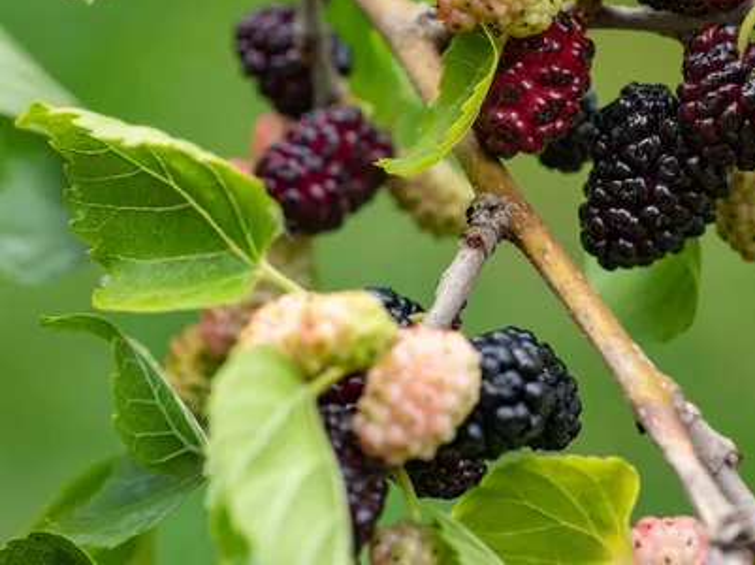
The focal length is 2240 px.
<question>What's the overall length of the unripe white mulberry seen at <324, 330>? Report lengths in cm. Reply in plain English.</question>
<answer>Based on the photo, the length of the unripe white mulberry seen at <324, 330> is estimated at 1.7 centimetres.</answer>
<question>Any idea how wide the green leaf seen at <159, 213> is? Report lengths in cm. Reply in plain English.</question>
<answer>A grasp on the green leaf seen at <159, 213> requires a jaw opening of about 2.3 centimetres.</answer>
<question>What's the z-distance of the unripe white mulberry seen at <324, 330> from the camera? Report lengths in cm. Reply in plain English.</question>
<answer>The unripe white mulberry seen at <324, 330> appears at a camera distance of 24.2 centimetres.</answer>
